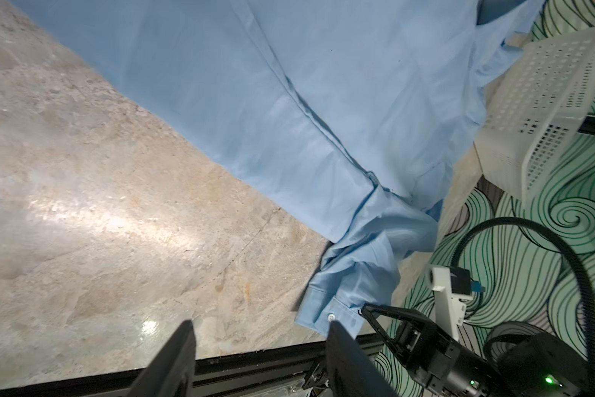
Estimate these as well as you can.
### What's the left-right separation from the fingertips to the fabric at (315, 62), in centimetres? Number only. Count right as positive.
+5.4

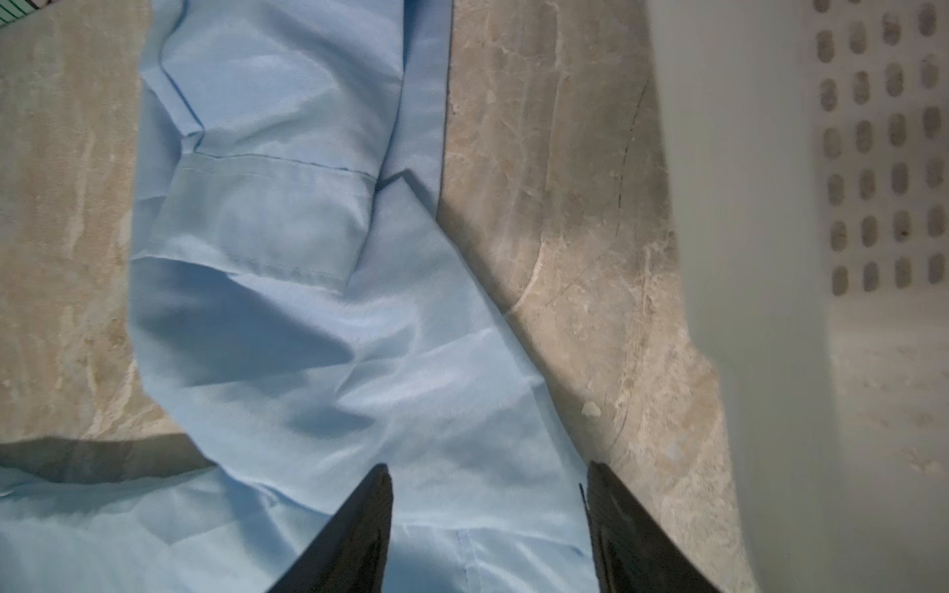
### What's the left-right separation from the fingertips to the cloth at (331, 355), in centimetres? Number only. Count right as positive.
-8.2

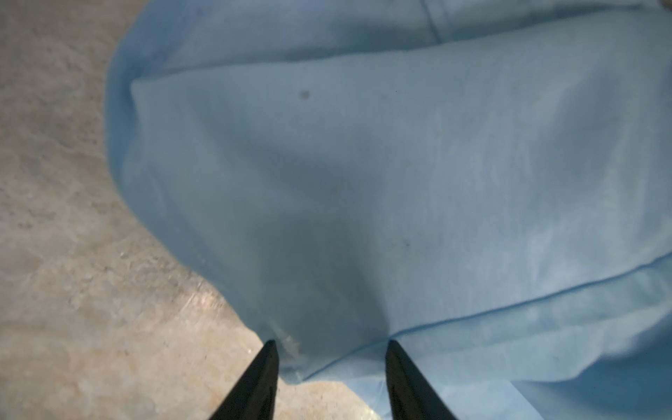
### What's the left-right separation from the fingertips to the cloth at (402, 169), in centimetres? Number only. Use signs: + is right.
+2.7

